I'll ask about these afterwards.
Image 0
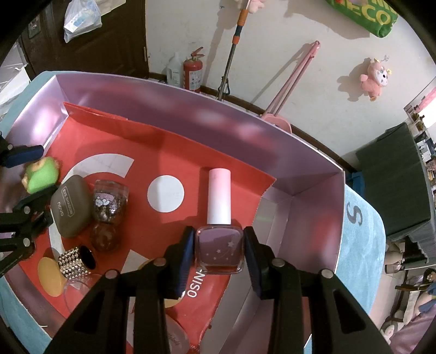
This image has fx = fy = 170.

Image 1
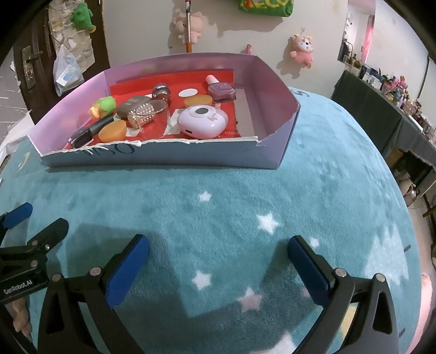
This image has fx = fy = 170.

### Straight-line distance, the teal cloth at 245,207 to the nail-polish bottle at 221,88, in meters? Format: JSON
{"answer_m": 0.179}

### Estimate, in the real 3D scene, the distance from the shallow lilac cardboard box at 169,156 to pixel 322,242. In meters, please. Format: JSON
{"answer_m": 0.143}

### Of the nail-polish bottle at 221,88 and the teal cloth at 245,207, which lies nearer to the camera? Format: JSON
{"answer": "teal cloth"}

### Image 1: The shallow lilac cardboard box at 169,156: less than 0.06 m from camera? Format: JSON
{"answer": false}

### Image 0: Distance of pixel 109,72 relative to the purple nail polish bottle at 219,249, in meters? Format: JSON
{"answer_m": 1.202}

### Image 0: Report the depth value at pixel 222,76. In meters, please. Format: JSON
{"answer_m": 0.934}

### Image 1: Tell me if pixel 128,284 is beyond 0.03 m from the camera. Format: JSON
{"answer": true}

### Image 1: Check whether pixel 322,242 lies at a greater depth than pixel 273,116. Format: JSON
{"answer": false}

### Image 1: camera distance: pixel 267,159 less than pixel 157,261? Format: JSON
{"answer": false}

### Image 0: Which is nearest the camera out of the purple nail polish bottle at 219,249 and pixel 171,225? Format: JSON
{"answer": "purple nail polish bottle at 219,249"}

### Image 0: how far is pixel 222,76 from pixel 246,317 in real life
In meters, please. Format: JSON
{"answer_m": 1.195}

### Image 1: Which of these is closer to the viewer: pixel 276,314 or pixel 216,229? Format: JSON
{"answer": "pixel 276,314"}

